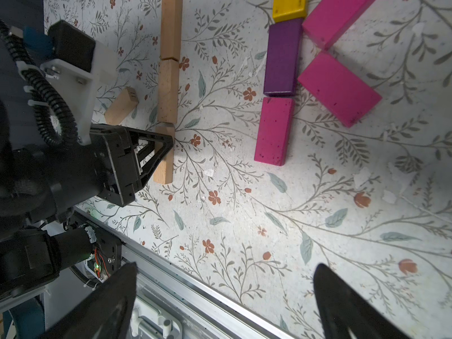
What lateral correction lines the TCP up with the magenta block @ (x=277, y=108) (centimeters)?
4.7 centimeters right

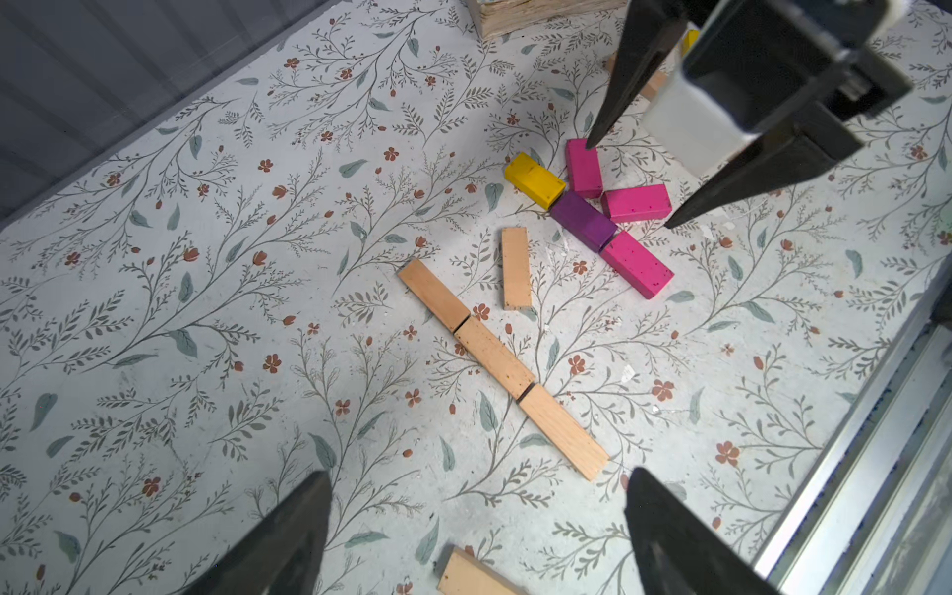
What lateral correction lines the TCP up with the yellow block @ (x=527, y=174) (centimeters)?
5.3 centimeters right

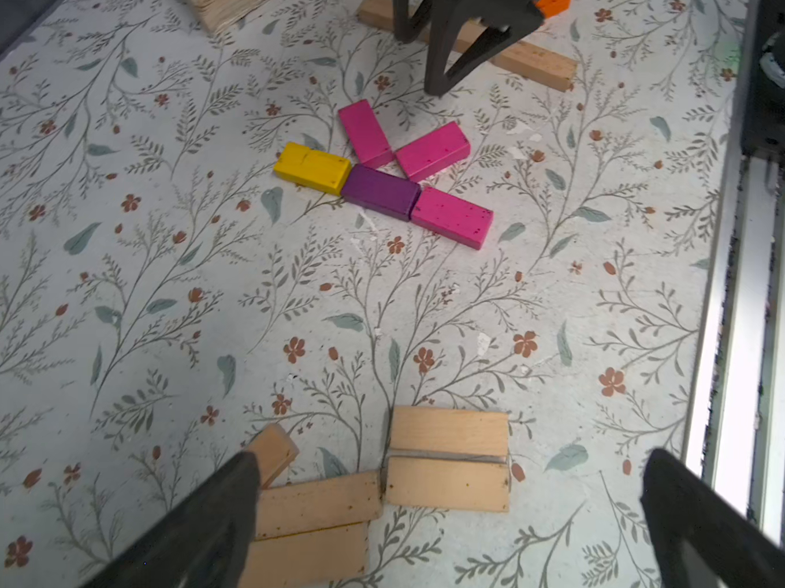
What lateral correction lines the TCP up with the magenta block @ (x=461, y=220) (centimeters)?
1.1 centimeters right

